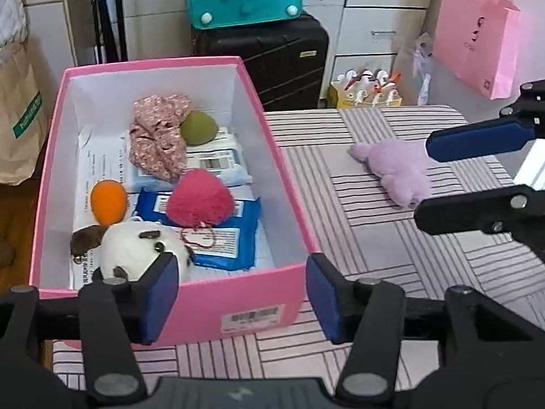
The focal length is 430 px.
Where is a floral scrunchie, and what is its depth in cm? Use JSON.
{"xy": [159, 137], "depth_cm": 43.7}
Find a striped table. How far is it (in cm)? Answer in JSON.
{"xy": [406, 268], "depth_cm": 41.2}
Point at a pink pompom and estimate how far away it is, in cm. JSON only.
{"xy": [200, 200], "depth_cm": 40.0}
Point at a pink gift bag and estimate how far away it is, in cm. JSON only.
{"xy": [477, 41], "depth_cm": 101.9}
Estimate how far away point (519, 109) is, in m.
0.184
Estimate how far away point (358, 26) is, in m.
1.334
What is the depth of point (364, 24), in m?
1.335
